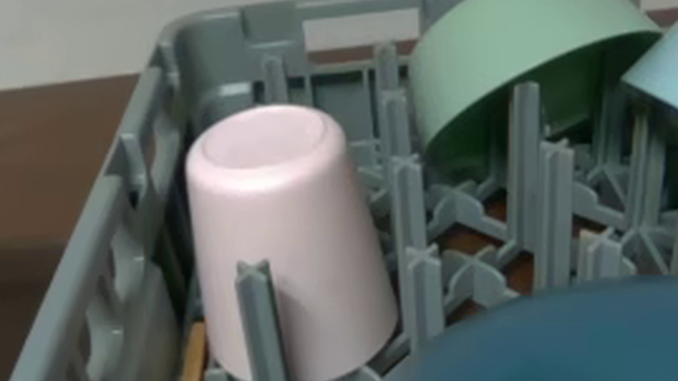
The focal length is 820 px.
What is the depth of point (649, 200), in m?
0.35
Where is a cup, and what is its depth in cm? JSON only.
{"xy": [273, 187], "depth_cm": 26.6}
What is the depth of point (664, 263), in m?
0.34
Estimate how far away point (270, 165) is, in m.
0.27
